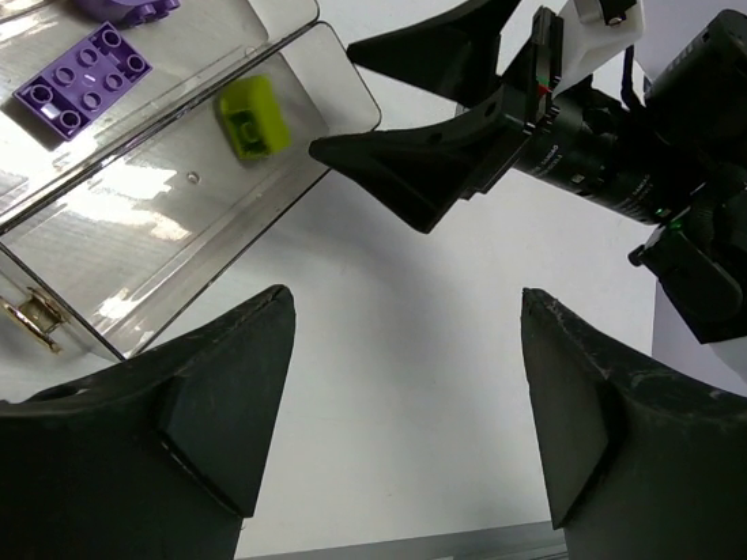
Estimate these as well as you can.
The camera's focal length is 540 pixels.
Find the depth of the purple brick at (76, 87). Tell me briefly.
Along the camera's viewing axis, the purple brick at (76, 87) is 10.8 inches out.
